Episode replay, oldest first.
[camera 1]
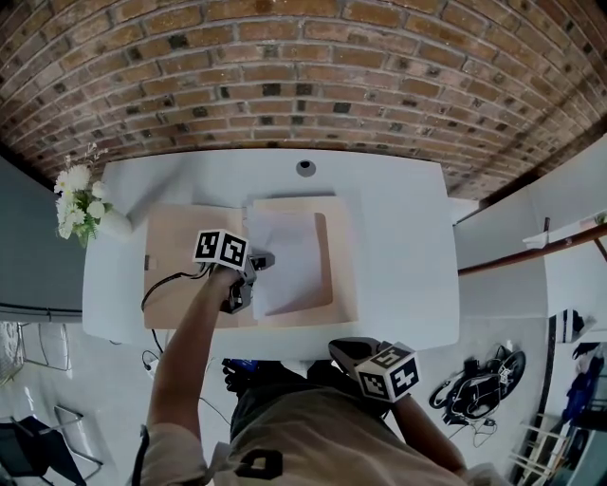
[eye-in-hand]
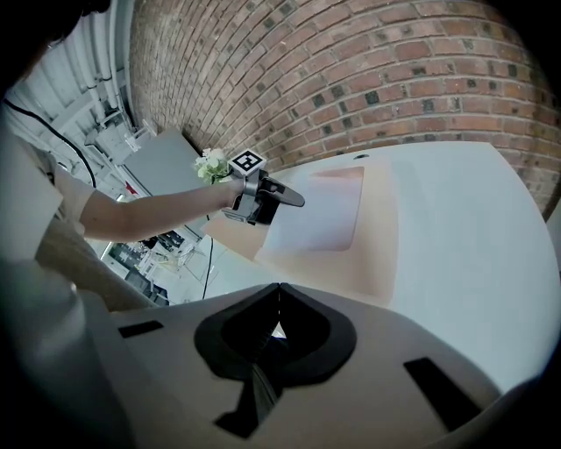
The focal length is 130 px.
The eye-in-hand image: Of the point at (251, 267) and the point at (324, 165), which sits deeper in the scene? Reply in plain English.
Looks like the point at (324, 165).
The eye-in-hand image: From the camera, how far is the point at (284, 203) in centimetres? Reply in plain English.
31.6 centimetres, roughly.
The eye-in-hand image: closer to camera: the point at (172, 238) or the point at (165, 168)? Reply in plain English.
The closer one is the point at (165, 168).
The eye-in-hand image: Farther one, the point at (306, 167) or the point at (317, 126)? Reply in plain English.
It's the point at (306, 167).
